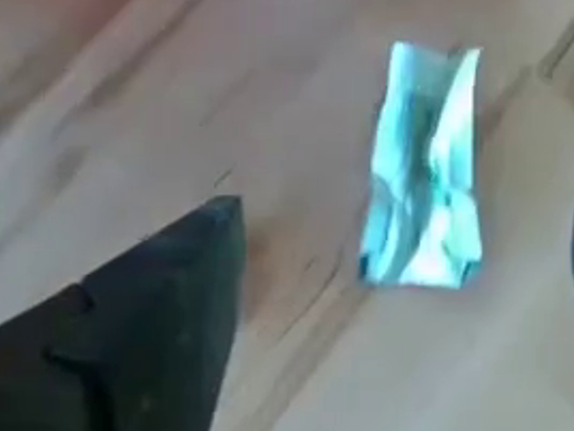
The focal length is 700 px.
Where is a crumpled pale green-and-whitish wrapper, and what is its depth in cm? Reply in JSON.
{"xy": [425, 172], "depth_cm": 18.5}
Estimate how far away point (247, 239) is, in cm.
17.7
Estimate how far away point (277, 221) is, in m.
0.179
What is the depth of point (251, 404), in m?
0.173
